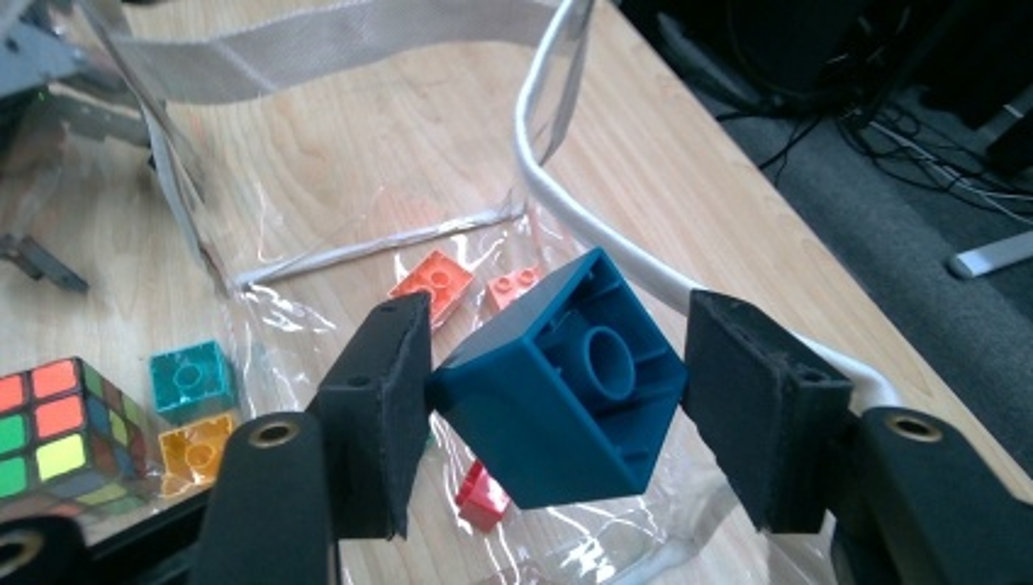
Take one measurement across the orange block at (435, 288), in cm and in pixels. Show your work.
Real size ≈ 3.5 cm
Endpoints: (412, 270), (457, 305)
Size in pixels = sqrt((457 - 412)^2 + (305 - 270)^2) = 57 px
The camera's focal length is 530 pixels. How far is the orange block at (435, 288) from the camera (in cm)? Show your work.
Distance from the camera = focal length * real size / size in pixels = 530 * 3.5 / 57 = 32.5 cm
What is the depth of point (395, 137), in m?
0.407
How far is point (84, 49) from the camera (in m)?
0.250
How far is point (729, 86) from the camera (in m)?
1.565
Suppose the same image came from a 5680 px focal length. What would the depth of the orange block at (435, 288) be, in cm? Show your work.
Distance from the camera = focal length * real size / size in pixels = 5680 * 3.5 / 57 = 348.8 cm
